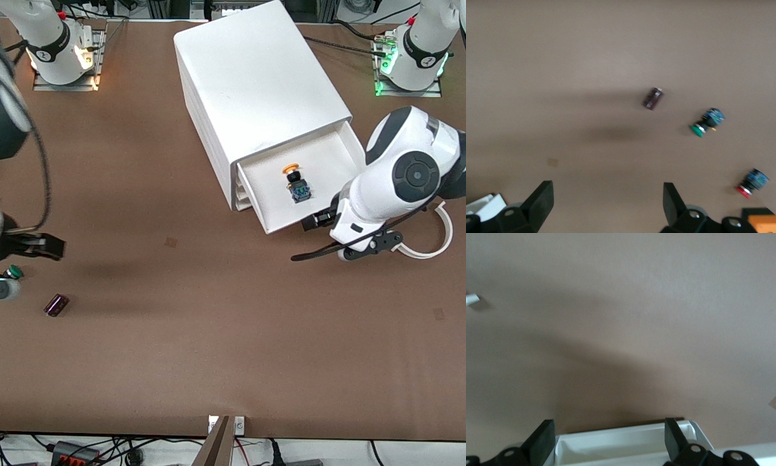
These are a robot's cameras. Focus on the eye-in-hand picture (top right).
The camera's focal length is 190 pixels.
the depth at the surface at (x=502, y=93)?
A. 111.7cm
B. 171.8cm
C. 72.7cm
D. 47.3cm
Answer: D. 47.3cm
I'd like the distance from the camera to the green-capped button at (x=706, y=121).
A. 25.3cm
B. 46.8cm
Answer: B. 46.8cm
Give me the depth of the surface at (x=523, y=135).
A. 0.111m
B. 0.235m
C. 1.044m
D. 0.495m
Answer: D. 0.495m
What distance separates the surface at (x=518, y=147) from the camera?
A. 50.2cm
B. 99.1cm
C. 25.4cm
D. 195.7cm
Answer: A. 50.2cm
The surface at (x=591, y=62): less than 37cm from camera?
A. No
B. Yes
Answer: A. No
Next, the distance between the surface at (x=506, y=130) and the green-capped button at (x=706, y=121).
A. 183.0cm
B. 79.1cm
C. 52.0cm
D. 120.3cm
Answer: C. 52.0cm
